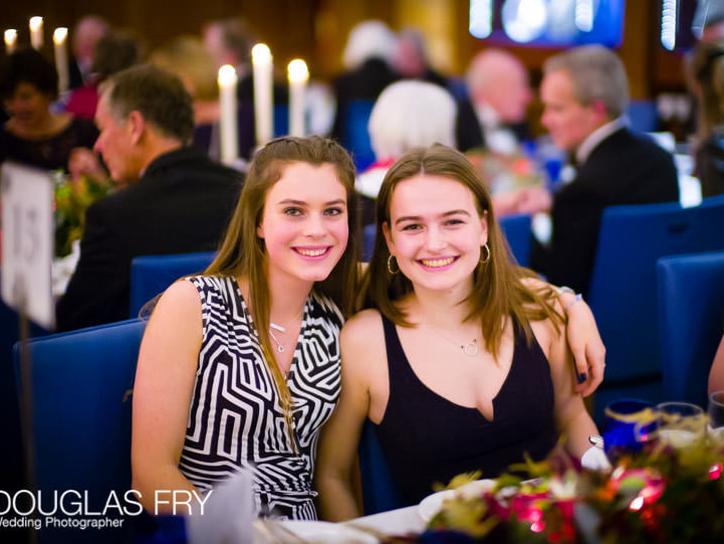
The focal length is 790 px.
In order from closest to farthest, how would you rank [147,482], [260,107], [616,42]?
1. [147,482]
2. [260,107]
3. [616,42]

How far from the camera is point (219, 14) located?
8717mm

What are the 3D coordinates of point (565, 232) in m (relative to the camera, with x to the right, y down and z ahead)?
(0.81, -0.16, 3.14)

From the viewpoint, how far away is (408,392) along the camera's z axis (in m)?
1.76

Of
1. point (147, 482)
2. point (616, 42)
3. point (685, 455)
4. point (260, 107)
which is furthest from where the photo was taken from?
point (616, 42)

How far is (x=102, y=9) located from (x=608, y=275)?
22.4ft

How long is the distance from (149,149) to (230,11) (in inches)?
254

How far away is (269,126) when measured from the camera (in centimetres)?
341

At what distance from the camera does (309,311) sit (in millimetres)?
1835

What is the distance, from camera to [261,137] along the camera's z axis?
132 inches

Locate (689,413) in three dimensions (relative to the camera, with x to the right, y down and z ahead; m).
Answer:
(0.56, 0.24, 1.34)

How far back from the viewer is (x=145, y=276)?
2.17 meters

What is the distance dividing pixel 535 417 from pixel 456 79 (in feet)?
21.3

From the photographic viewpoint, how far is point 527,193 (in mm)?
3616

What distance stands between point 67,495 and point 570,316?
46.7 inches

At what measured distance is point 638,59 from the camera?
23.1 feet

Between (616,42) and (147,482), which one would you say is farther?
(616,42)

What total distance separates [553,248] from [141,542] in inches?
93.7

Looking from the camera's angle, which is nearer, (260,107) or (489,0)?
(260,107)

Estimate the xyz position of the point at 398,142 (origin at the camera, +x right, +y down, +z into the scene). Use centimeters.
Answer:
(17, -62, 376)

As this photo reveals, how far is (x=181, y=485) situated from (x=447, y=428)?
1.88 feet

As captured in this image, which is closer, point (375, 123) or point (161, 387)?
point (161, 387)

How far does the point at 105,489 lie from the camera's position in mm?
1619
